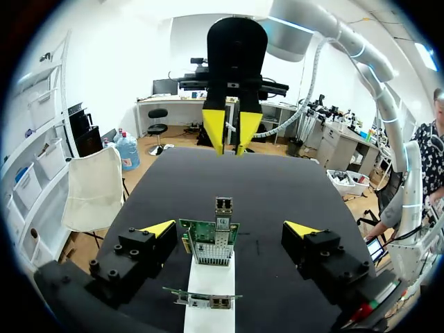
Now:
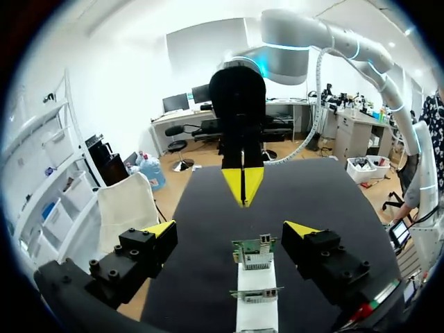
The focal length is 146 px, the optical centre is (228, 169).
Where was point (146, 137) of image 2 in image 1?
[129, 116]
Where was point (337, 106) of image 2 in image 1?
[326, 117]
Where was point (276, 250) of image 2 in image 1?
[239, 246]
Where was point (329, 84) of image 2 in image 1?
[322, 95]
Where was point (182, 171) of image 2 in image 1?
[158, 156]
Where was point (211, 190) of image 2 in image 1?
[178, 170]
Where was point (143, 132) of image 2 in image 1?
[127, 110]
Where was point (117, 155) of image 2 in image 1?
[96, 127]
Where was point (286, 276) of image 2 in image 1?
[249, 279]
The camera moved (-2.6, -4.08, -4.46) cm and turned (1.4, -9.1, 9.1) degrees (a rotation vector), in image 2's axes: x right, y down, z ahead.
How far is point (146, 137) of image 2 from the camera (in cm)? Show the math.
Same point in image 1: (129, 116)
Lens distortion: too large to triangulate
Estimated depth ≈ 237.8 cm
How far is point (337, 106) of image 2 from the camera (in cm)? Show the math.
Same point in image 1: (326, 117)
Lens distortion: too large to triangulate
Estimated depth ≈ 145.3 cm
